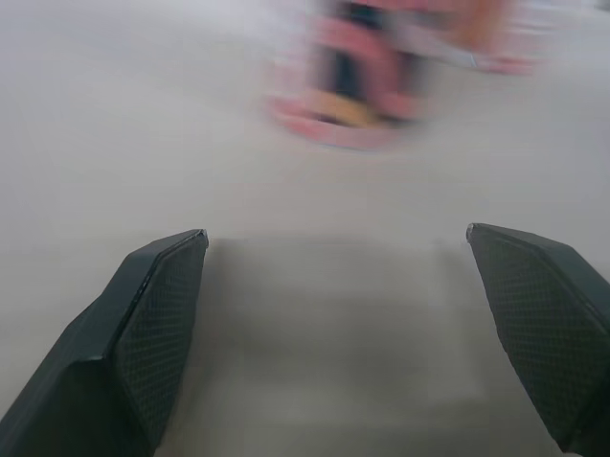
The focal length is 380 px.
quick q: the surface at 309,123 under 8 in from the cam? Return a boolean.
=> true
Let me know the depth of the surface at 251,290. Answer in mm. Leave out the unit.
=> 100
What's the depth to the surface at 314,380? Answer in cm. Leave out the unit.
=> 8.2
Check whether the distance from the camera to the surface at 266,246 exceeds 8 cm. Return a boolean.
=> true
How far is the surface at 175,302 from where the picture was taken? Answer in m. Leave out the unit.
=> 0.076
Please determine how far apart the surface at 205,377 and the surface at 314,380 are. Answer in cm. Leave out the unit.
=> 2.4
